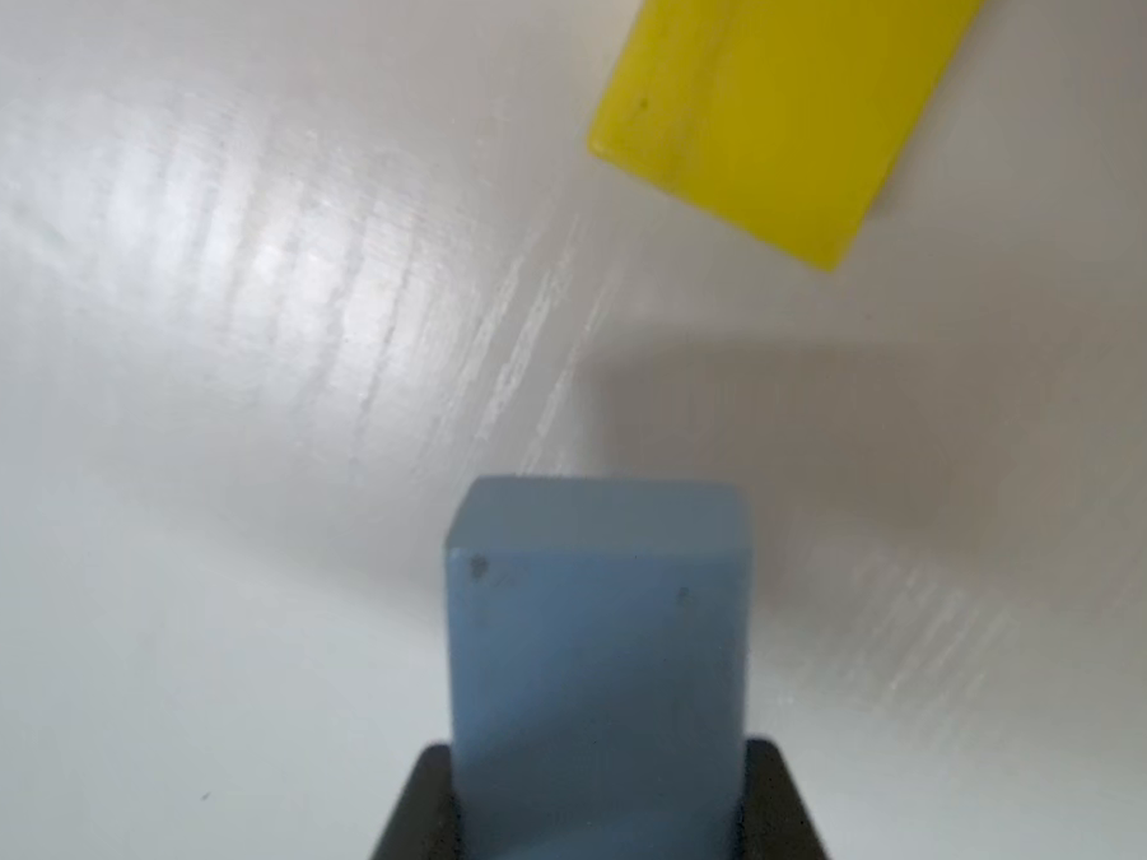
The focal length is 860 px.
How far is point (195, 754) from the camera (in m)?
0.127
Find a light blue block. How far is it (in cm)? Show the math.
Location: (592, 573)
Endpoints: (454, 781), (740, 791)
Size in pixels = sqrt((740 - 454)^2 + (791 - 781)^2) = 286 px
Real size ≈ 2.7 cm
Depth = focal length * real size / size in pixels = 860 * 2.7 / 286 = 8.1 cm
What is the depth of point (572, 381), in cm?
10.6
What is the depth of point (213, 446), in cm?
11.1
